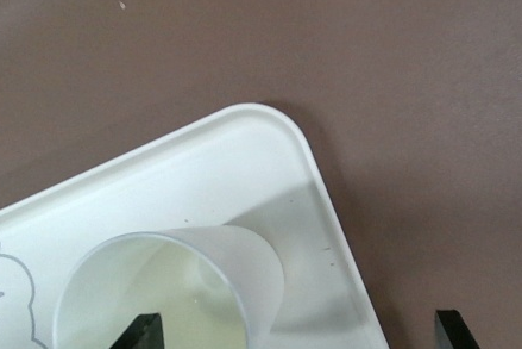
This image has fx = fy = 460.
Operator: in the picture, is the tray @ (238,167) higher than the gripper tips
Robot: Yes
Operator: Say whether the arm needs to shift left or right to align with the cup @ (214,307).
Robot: Left
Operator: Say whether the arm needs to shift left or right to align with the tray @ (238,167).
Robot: Left
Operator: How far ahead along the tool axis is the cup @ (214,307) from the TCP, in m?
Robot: Around 0.076 meters
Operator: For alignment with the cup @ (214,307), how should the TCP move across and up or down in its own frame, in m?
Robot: Left 0.049 meters, down 0.031 meters
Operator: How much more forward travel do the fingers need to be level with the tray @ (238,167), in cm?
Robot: Around 8.5 centimeters
